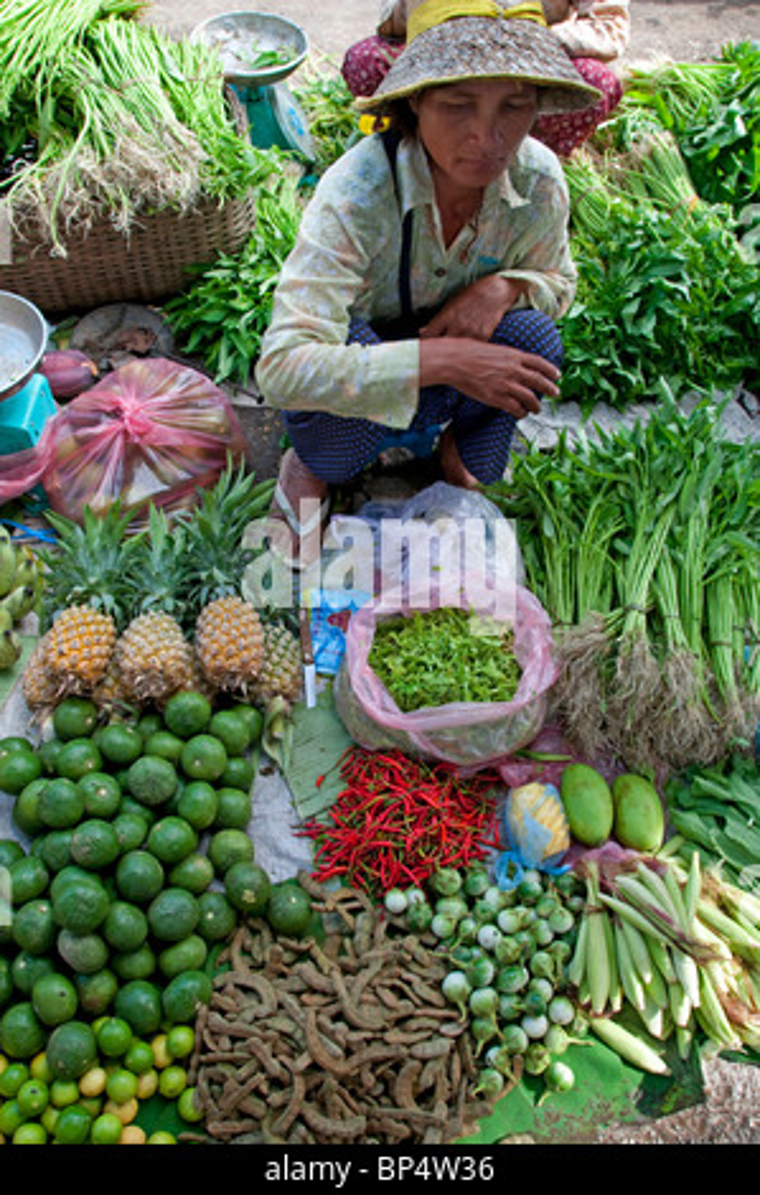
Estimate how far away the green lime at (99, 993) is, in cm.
204.3
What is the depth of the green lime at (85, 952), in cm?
202.0
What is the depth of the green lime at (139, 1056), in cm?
199.4
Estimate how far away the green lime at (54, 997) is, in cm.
197.9
